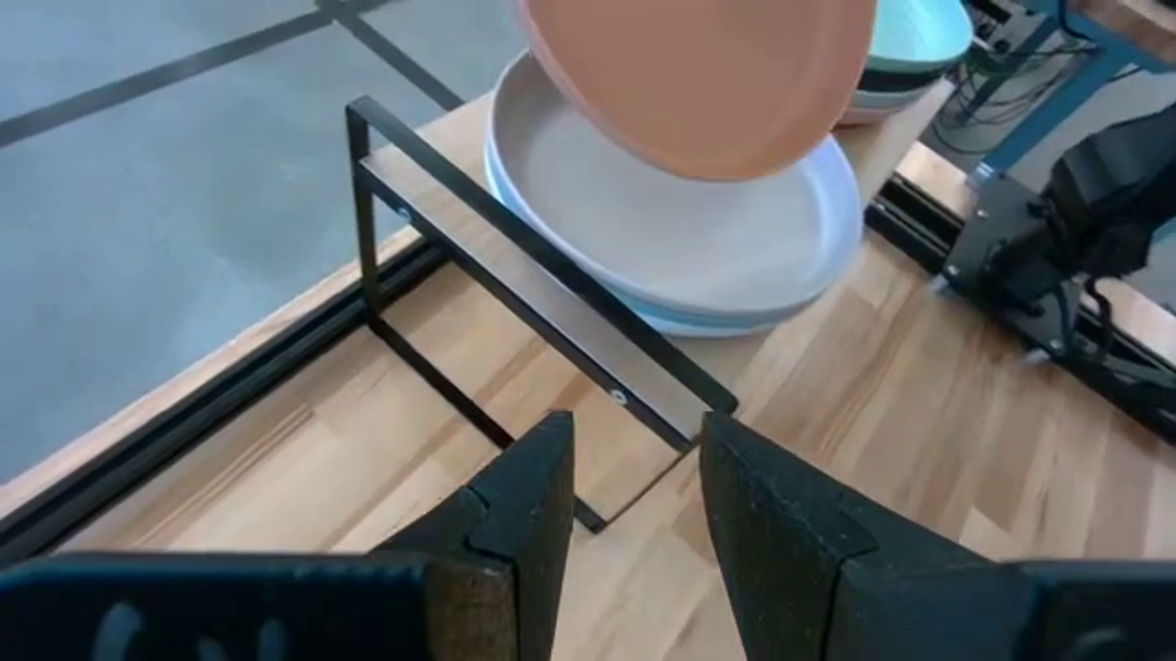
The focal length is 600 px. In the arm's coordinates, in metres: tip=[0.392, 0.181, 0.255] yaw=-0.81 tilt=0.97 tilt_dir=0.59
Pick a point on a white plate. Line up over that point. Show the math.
White plate: pixel (717, 248)
Where the gripper would land: (499, 637)
Offset right in the picture ~ 0.078 m
Offset up in the picture ~ 0.158 m
Picture right, in the arm's axes = (cos(yaw), sin(yaw)) = (cos(-0.81), sin(-0.81)) = (0.689, -0.724)
Picture up, in the arm's axes = (-sin(yaw), cos(yaw)) = (0.724, 0.689)
Move = offset right * picture right + offset up * picture up = 0.078 * (0.689, -0.724) + 0.158 * (0.724, 0.689) = (0.168, 0.052) m
Target = tip + move = (0.392, 0.181) + (0.168, 0.052) = (0.560, 0.233) m
Length of the move = sqrt(0.168**2 + 0.052**2) = 0.176 m
Lined up already (within 0.02 m)? 0.176 >= 0.02, so no
